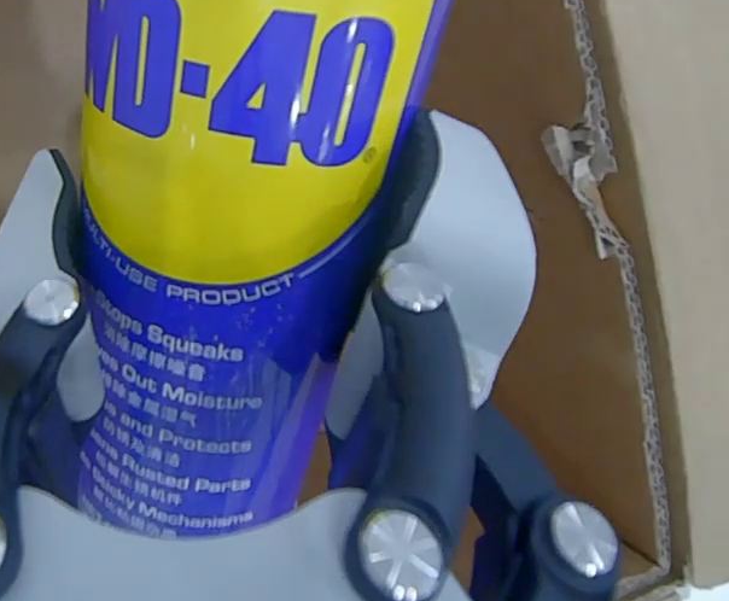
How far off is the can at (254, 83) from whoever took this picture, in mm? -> 76 mm
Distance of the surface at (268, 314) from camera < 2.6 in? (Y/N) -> N
